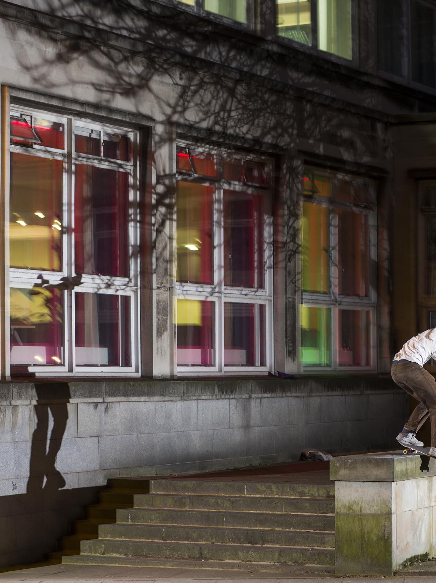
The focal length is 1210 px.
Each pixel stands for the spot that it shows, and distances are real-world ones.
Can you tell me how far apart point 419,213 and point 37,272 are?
9243 millimetres

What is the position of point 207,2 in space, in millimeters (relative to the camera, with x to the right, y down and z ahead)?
(-170, -4569, 19226)

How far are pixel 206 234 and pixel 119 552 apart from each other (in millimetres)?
6210

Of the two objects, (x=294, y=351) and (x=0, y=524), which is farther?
(x=294, y=351)

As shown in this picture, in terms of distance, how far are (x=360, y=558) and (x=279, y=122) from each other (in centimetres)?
937

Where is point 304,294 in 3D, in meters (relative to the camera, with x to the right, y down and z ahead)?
(1.46, 0.05, 20.56)

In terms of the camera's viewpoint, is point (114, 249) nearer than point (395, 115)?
Yes

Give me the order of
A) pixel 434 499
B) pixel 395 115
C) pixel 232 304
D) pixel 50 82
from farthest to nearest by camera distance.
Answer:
1. pixel 395 115
2. pixel 232 304
3. pixel 50 82
4. pixel 434 499

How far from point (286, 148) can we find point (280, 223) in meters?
1.23

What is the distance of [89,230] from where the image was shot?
54.5ft

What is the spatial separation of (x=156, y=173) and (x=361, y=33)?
692cm

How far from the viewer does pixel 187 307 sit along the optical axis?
18.3 m

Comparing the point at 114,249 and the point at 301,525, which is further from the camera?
the point at 114,249

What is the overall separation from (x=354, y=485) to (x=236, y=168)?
8.29 metres

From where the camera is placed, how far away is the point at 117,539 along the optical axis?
14.3 metres

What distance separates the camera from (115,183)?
17.1 metres

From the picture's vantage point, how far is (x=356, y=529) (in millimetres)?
12117

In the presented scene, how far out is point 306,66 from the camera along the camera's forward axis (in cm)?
2057

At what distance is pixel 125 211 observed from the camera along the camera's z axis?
17154mm

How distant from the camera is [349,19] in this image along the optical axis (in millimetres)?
22521

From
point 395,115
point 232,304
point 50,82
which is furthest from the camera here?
point 395,115

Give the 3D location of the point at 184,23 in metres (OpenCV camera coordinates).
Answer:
(-0.49, -3.96, 17.95)

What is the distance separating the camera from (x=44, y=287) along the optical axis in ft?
51.8
